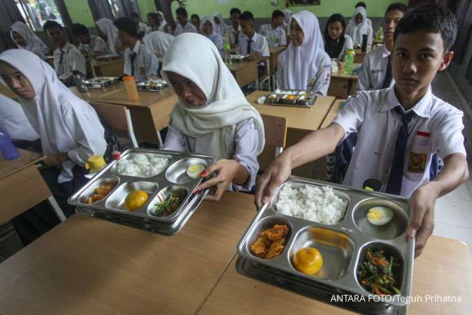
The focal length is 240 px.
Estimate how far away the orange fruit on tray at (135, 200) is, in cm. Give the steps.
Endpoints: (124, 200), (148, 200)
Physical size ≈ 9.5 cm
Size in the image = 148 - 124 = 24 px
Distance = focal length · physical size / size in the image = 240 · 9.5 / 24 = 95.0 cm
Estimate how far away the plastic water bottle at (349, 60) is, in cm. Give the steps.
Endpoints: (350, 48), (348, 73)
Physical size ≈ 32.3 cm
Size in the image = √((350 - 348)² + (73 - 48)²) = 25 px
Distance = focal length · physical size / size in the image = 240 · 32.3 / 25 = 310.1 cm
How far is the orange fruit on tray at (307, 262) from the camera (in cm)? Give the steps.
Endpoints: (292, 260), (323, 260)
Physical size ≈ 9.0 cm
Size in the image = 323 - 292 = 31 px
Distance = focal length · physical size / size in the image = 240 · 9.0 / 31 = 69.7 cm
